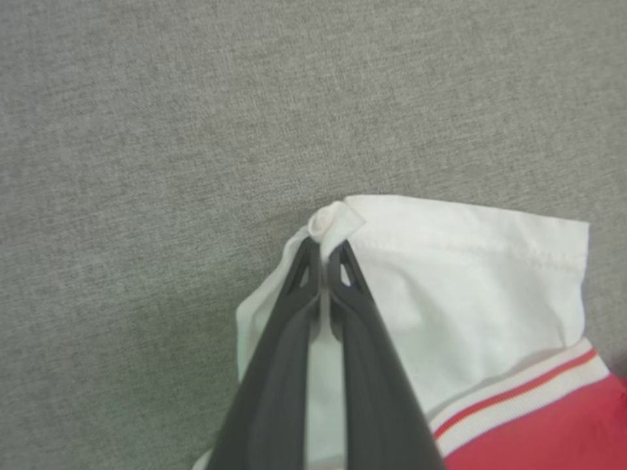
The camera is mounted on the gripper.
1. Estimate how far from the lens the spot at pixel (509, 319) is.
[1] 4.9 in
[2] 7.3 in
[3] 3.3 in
1
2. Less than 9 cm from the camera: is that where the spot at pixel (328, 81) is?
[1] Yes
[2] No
2
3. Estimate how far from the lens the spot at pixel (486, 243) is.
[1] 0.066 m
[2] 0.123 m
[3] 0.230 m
2
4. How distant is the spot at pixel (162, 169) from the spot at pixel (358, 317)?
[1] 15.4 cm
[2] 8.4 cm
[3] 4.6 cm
2
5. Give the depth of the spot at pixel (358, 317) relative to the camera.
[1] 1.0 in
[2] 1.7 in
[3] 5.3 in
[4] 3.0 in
4
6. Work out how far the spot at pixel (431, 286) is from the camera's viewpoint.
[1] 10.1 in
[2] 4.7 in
2
